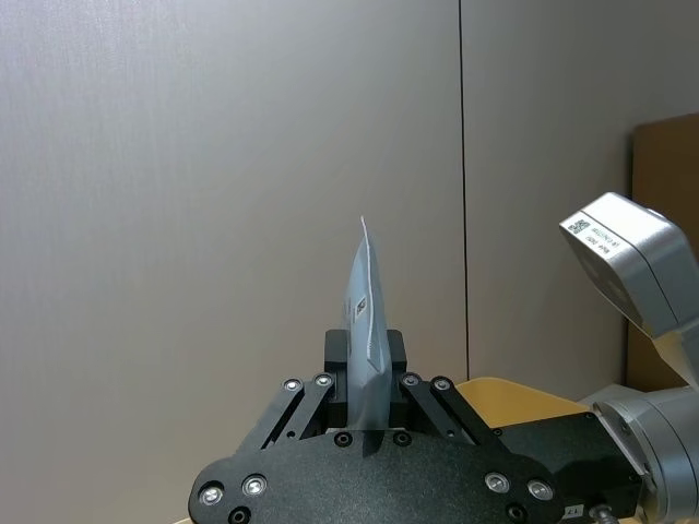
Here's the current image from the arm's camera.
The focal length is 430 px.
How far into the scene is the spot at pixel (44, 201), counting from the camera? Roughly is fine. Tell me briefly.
Roughly 13 inches from the viewpoint.
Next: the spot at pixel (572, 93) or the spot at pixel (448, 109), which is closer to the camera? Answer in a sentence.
Pretty sure it's the spot at pixel (448, 109).
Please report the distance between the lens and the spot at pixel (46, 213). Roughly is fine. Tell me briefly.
About 13 inches.
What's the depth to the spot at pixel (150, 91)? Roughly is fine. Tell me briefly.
Around 15 inches.
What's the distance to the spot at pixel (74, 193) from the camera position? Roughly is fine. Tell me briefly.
Approximately 14 inches.
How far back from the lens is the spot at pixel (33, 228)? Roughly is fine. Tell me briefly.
13 inches or so.
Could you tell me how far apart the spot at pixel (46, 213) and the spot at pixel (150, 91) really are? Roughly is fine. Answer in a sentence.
My estimate is 5 inches.
